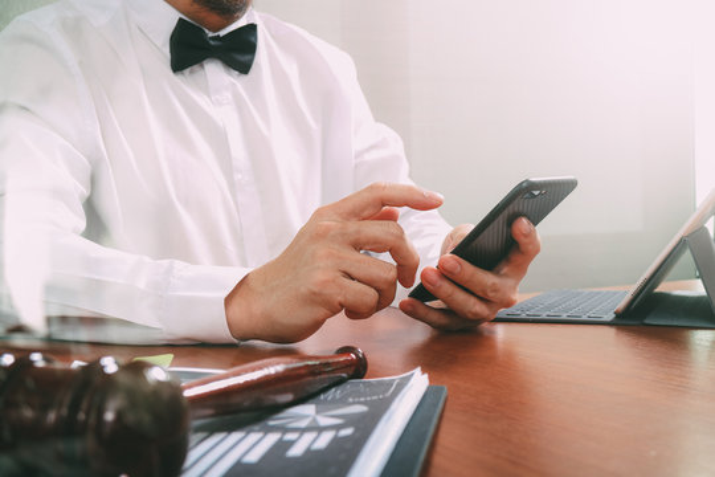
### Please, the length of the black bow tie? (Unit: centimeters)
11.1 centimetres

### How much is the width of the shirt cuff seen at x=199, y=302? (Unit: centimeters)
7.2 centimetres

